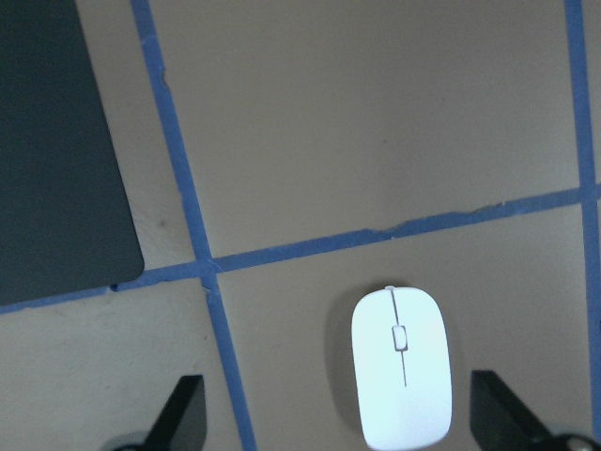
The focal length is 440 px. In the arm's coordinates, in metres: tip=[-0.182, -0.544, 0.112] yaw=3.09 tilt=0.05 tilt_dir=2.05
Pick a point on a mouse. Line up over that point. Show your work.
Mouse: pixel (401, 362)
Going straight down, the gripper lands at: (317, 289)
Offset right in the image ≈ 0.049 m
Offset up in the image ≈ -0.043 m
Image right, in the arm's axes = (cos(yaw), sin(yaw)) = (cos(3.09), sin(3.09)) = (-0.999, 0.052)
Image up, in the arm's axes = (-sin(yaw), cos(yaw)) = (-0.052, -0.999)
Move = offset right * image right + offset up * image up = 0.049 * (-0.999, 0.052) + (-0.043) * (-0.052, -0.999) = (-0.047, 0.046) m
Target = tip + move = (-0.182, -0.544) + (-0.047, 0.046) = (-0.229, -0.498) m
Distance to move = sqrt((-0.047)^2 + 0.046^2) = 0.066 m
Lined up before the move (within 0.02 m)? 0.066 >= 0.02, so no
